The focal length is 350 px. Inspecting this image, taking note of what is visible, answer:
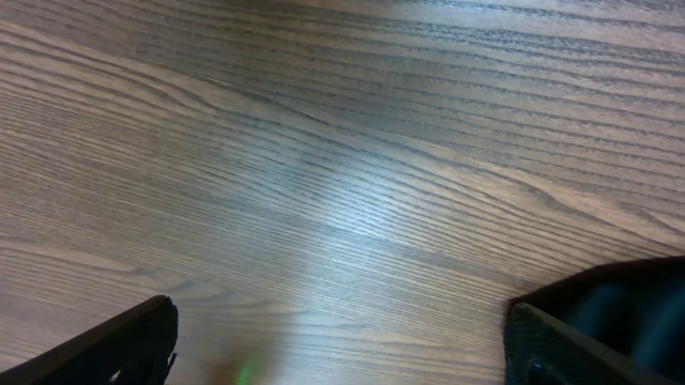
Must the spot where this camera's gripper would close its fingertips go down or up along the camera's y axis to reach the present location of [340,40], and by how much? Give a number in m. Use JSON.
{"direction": "up", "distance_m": 0.105}

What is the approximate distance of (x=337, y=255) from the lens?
0.24m

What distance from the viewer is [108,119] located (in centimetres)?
19.6

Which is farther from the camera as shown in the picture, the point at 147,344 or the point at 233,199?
the point at 233,199

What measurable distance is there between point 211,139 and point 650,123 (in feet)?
0.75

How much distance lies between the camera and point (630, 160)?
0.18 m

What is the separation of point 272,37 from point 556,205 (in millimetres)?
180

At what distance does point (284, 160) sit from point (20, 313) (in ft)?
1.04

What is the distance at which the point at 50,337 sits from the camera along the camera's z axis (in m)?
0.34

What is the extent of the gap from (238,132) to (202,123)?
0.066ft

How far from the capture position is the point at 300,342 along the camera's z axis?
30.5 centimetres

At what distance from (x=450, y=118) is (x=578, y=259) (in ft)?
0.44

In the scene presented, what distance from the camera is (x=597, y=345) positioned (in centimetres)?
6.9

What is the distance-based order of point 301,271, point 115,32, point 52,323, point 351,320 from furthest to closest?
point 52,323
point 351,320
point 301,271
point 115,32

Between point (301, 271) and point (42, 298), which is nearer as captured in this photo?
point (301, 271)

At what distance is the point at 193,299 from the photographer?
284mm

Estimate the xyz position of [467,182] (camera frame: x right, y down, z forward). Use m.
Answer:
(0.070, -0.006, 0.198)

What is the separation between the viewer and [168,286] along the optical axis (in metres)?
0.28

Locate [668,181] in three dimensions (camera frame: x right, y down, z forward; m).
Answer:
(0.174, -0.006, 0.185)

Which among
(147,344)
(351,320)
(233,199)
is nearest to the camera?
(147,344)

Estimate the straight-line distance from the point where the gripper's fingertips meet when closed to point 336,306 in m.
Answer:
0.18

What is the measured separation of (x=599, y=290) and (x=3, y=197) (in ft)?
1.35

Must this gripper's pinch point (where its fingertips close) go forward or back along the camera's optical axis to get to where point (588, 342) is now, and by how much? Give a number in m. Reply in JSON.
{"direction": "back", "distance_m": 0.026}

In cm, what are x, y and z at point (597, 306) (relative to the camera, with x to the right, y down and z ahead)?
(17.0, 7.6, 23.1)

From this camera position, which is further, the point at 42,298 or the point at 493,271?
the point at 42,298

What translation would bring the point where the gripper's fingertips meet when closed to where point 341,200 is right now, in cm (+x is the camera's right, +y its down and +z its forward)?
(-0.1, -2.9, 11.8)

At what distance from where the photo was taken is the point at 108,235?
0.819 ft
